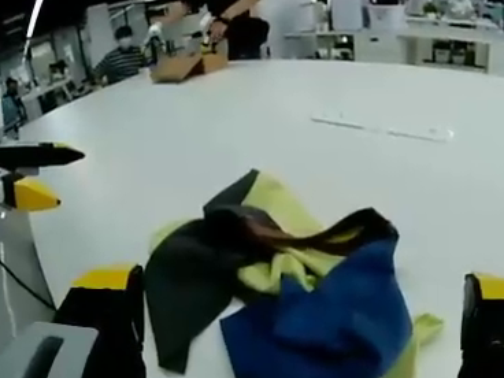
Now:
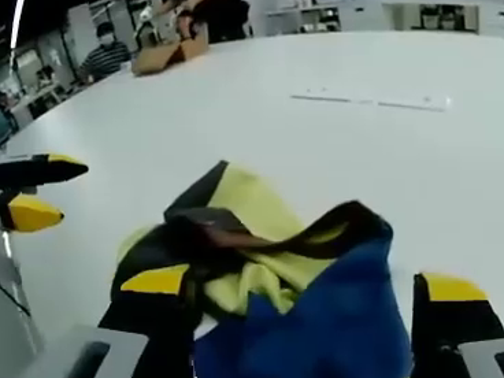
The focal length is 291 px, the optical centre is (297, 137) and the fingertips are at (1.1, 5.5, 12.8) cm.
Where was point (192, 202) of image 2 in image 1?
[230, 199]
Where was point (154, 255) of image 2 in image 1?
[187, 243]
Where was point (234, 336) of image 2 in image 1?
[267, 310]
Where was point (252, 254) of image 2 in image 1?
[281, 246]
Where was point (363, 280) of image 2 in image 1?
[373, 271]
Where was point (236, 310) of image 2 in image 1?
[268, 289]
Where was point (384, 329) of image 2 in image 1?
[391, 309]
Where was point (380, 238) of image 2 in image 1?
[387, 239]
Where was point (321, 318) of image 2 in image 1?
[340, 297]
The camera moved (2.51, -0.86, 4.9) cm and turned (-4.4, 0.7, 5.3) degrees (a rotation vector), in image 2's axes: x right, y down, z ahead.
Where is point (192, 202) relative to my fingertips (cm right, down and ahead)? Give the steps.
Same point in image 1: (230, 199)
Lens distortion: too large to triangulate
Depth by eye ≈ 26.8 cm
Right of the camera ≈ -10.3 cm
Down from the camera ≈ 6.3 cm
From the fingertips = (right, down, depth) - fingertips = (-10.3, 6.3, 26.8) - (1.1, 5.5, 12.8) = (-11.4, 0.8, 14.0) cm
Would closing now pinch that exact spot? no
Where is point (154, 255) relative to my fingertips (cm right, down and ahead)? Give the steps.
Same point in image 1: (187, 243)
Lens distortion: too large to triangulate
Depth by eye ≈ 22.7 cm
Right of the camera ≈ -13.1 cm
Down from the camera ≈ 10.8 cm
From the fingertips = (right, down, depth) - fingertips = (-13.1, 10.8, 22.7) - (1.1, 5.5, 12.8) = (-14.2, 5.3, 9.9) cm
Would closing now pinch that exact spot? no
